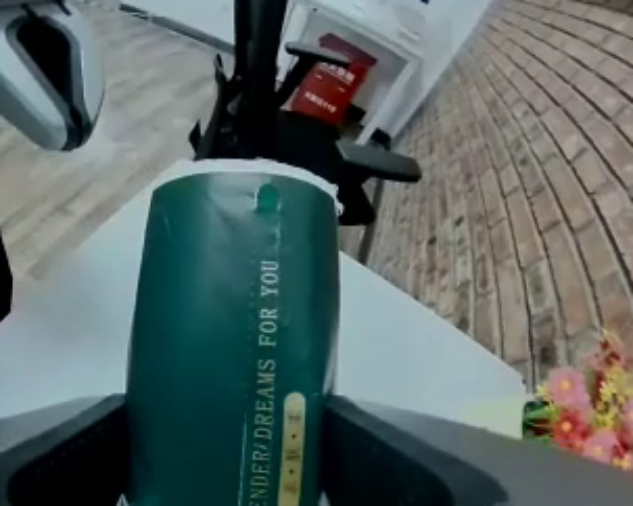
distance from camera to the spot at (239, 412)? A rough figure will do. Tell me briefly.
0.09 metres or so.
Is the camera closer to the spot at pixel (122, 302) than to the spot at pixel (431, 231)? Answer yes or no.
Yes.
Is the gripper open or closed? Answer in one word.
Open
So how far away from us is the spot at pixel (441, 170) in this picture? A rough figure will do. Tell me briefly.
I'd estimate 1.20 metres.
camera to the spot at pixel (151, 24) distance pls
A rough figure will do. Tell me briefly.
The spot at pixel (151, 24) sits about 1.99 metres away.
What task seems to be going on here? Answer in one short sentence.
The gripper seems to be grasping or holding a dark green cylindrical container above a white surface.
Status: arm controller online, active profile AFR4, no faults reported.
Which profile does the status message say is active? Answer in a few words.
Profile AFR4
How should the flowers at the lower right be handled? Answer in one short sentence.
Hold them gently from below so the petals aren't crushed.
